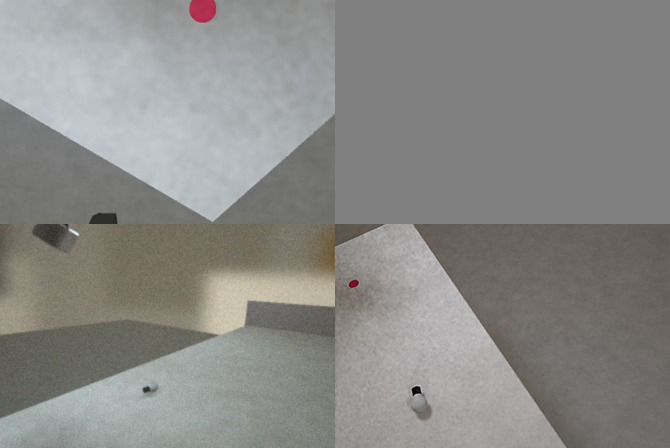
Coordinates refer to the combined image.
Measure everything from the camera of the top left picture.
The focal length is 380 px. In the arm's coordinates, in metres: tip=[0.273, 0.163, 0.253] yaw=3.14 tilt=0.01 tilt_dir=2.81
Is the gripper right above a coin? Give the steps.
Coin: pixel (202, 9)
Going straight down, the gripper lands at: (218, 19)
Error right in the picture ≈ -0.012 m
Error up in the picture ≈ 0.009 m
Picture right, in the arm's axes = (cos(yaw), sin(yaw)) = (cos(3.14), sin(3.14)) = (-1.000, 0.002)
Picture up, in the arm's axes = (-sin(yaw), cos(yaw)) = (-0.002, -1.000)
Move = error right × picture right + error up × picture up = -0.012 × (-1.000, 0.002) + 0.009 × (-0.002, -1.000) = (0.012, -0.009) m
New position = tip + move = (0.273, 0.163) + (0.012, -0.009) = (0.285, 0.154) m
Distance to move = √(0.012² + (-0.009)²) = 0.015 m
Lined up (within 0.02 m)? 0.015 < 0.02, so yes
